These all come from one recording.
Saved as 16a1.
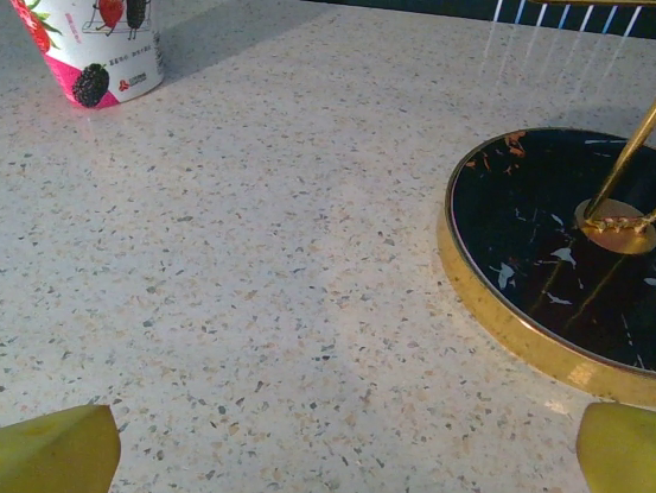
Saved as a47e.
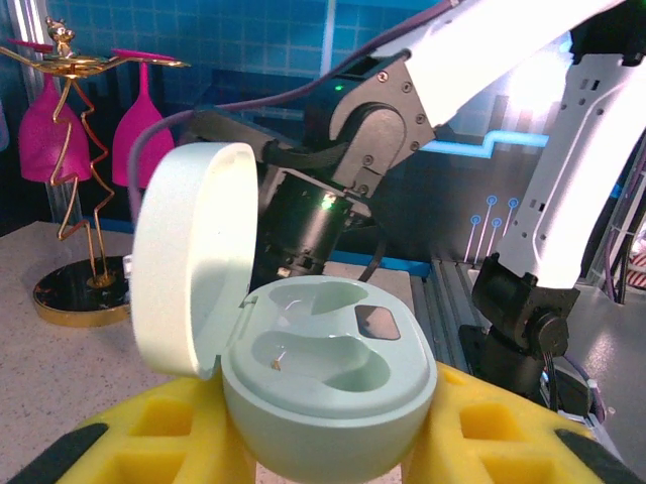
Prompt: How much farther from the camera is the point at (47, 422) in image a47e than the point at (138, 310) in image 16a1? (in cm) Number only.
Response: 15.6

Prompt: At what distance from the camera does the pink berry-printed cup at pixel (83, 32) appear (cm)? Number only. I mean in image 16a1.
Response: 25.8

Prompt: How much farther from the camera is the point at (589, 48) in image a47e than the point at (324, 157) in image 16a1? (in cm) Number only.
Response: 4.9

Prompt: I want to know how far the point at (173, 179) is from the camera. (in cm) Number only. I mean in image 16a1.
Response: 25.2

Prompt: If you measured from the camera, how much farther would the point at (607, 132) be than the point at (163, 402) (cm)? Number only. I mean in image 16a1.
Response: 12.4

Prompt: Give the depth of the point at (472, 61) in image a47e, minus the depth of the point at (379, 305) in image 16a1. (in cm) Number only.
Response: 4.8

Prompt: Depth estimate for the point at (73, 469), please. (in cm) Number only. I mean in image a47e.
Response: 5.2

